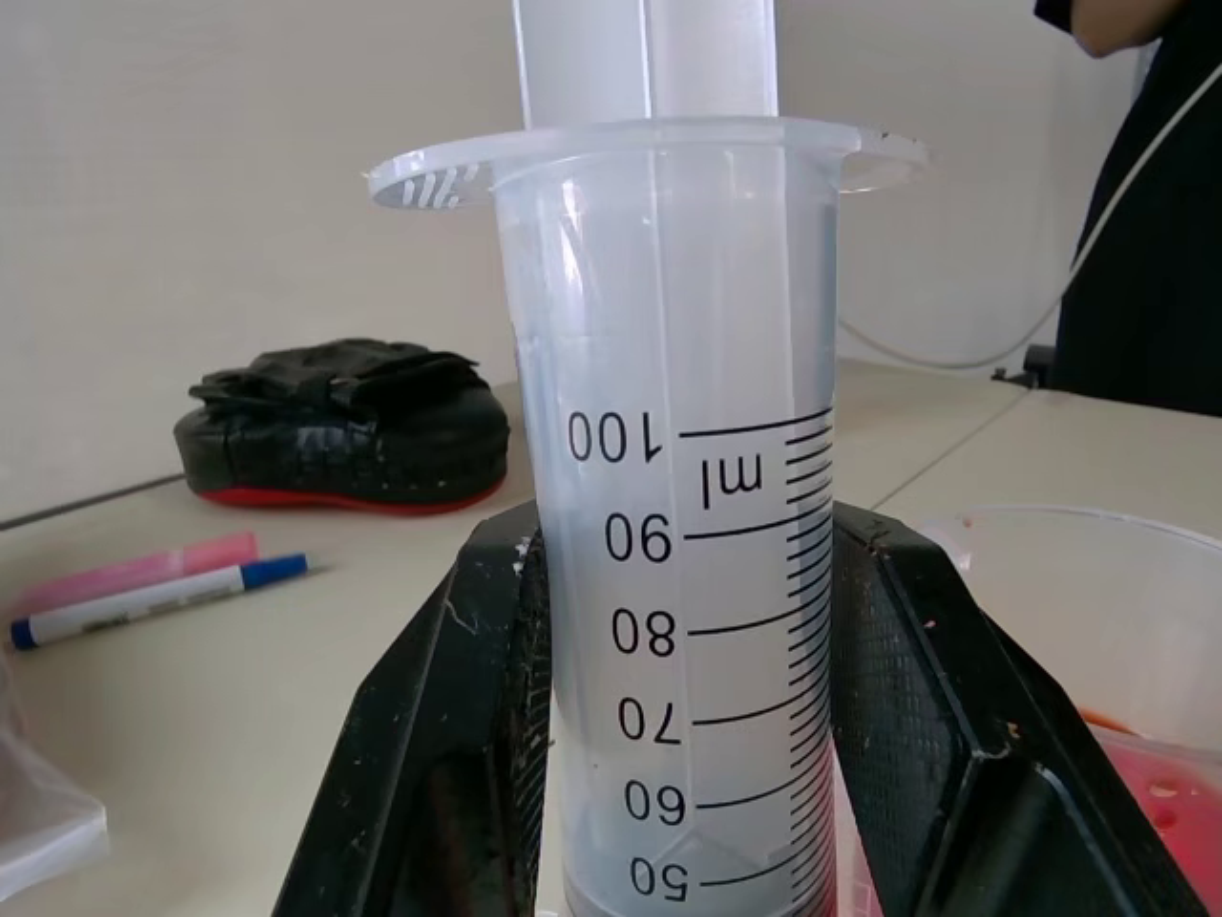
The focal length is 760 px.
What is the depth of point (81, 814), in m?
0.23
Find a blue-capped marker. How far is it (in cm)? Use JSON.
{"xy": [52, 625], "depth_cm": 34.3}
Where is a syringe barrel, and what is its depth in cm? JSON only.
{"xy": [673, 266], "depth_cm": 6.9}
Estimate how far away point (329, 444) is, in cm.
43.8
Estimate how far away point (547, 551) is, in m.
0.08
